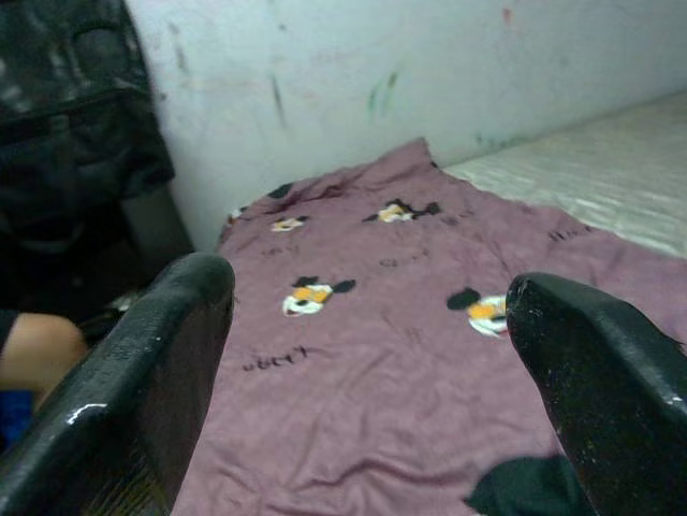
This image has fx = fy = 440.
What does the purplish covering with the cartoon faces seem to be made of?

It seems to be made of soft, wrinkled fabric.

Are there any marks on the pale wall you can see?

Yes, there are some dark, greenish and reddish marks on the wall.

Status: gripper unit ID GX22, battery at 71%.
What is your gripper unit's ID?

My gripper unit's ID is GX22.

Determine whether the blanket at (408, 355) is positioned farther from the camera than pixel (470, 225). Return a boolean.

False

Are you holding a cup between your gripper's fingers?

No, there is no cup between my gripper's fingers.

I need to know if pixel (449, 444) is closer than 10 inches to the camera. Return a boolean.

False

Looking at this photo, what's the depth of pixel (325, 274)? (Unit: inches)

33.8

